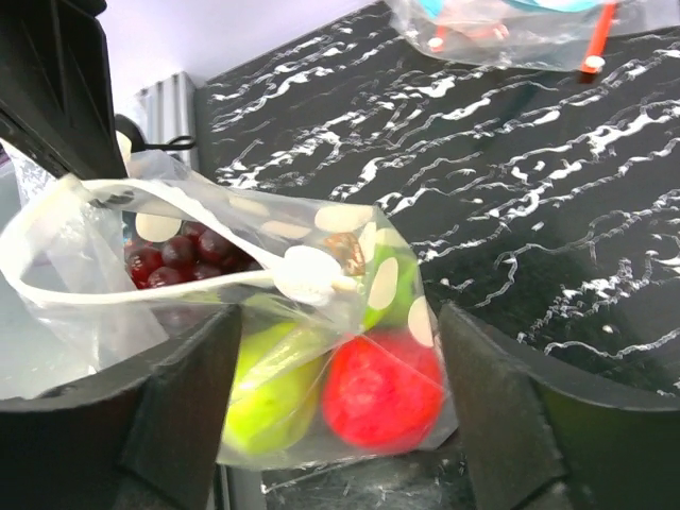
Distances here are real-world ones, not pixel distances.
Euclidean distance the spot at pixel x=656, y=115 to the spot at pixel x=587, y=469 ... 0.444 meters.
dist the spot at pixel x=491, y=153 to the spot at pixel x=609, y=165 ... 0.104 meters.
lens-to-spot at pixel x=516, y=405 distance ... 0.084 meters.
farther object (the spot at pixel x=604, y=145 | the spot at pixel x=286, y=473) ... The spot at pixel x=604, y=145.
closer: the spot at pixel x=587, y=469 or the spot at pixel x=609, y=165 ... The spot at pixel x=587, y=469.
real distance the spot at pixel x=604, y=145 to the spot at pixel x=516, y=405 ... 0.390 meters.
